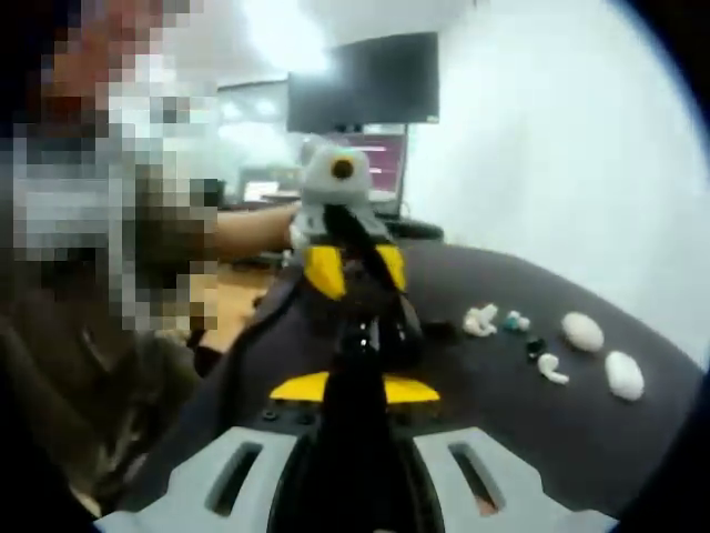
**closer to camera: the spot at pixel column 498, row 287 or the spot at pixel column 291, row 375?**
the spot at pixel column 291, row 375

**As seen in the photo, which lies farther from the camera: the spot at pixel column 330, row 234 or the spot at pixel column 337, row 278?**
the spot at pixel column 330, row 234

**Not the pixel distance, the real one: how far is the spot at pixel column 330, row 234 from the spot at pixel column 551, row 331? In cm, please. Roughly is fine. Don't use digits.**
twenty-six centimetres

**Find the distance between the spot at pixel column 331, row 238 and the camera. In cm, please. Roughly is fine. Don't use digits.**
twenty centimetres

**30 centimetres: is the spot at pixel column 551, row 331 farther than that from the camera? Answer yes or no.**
no

